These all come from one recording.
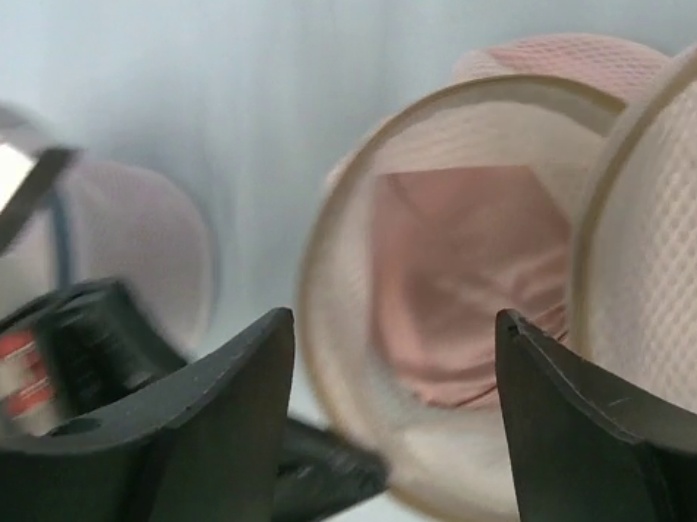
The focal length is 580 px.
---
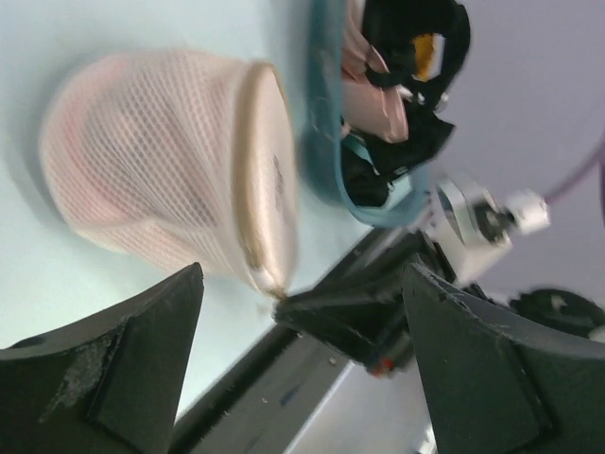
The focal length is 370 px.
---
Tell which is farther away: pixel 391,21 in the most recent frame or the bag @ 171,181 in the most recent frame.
Pixel 391,21 in the most recent frame, I'd say.
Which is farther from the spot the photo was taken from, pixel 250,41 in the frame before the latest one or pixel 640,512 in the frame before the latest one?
Pixel 250,41 in the frame before the latest one is farther.
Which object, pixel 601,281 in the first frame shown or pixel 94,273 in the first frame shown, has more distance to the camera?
It's pixel 94,273 in the first frame shown.
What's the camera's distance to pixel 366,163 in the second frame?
I'd estimate 0.556 meters.
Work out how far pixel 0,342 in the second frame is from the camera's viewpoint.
Looks like 0.251 meters.
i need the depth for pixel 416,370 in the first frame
About 0.209 meters from the camera.
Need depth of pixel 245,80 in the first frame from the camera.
The depth is 0.384 meters.
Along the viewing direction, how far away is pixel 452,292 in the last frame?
I'd say 0.110 meters.
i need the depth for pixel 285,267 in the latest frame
The camera is 0.266 meters from pixel 285,267 in the latest frame.
